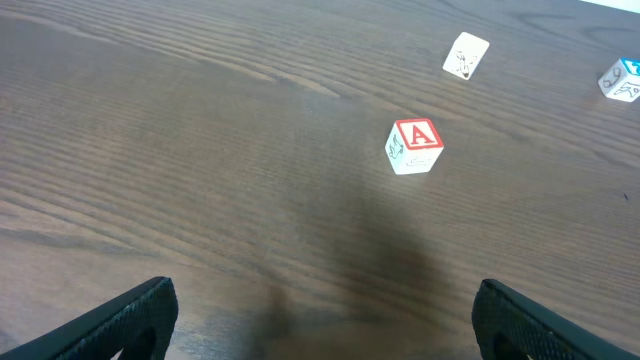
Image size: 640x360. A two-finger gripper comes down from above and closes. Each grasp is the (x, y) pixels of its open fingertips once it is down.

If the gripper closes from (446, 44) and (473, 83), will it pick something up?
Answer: Yes

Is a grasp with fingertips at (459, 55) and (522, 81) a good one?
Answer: No

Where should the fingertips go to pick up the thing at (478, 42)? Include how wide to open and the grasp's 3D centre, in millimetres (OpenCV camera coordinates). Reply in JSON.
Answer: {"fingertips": [[430, 48], [493, 78]], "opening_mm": 72, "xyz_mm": [145, -123, 336]}

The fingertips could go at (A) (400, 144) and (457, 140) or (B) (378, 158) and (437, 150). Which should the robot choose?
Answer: B

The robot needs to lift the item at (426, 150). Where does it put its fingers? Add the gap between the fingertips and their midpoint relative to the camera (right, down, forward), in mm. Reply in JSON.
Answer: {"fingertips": [[376, 164], [443, 153]], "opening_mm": 59, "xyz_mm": [69, -17, 254]}

